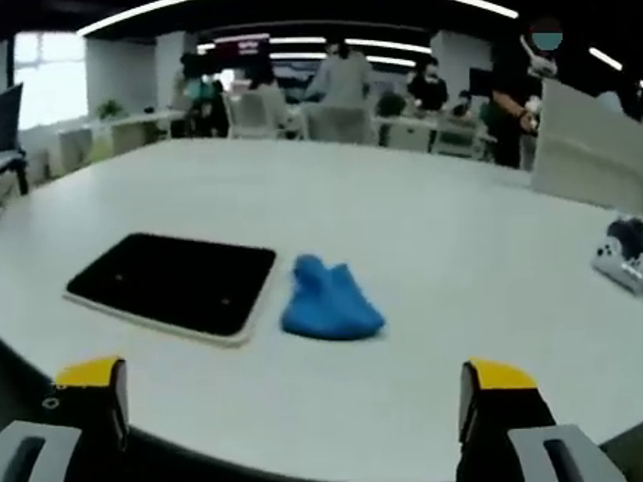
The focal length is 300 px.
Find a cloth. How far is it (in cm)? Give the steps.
Location: (329, 300)
Edge pixels: (293, 292), (380, 313)
Size in the image = √((380 - 293)² + (313 - 292)²) = 89 px
Real size ≈ 8.4 cm
Distance = focal length · real size / size in the image = 300 · 8.4 / 89 = 28.3 cm
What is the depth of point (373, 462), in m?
0.142
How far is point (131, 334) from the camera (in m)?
0.244
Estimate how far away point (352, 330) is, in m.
0.242
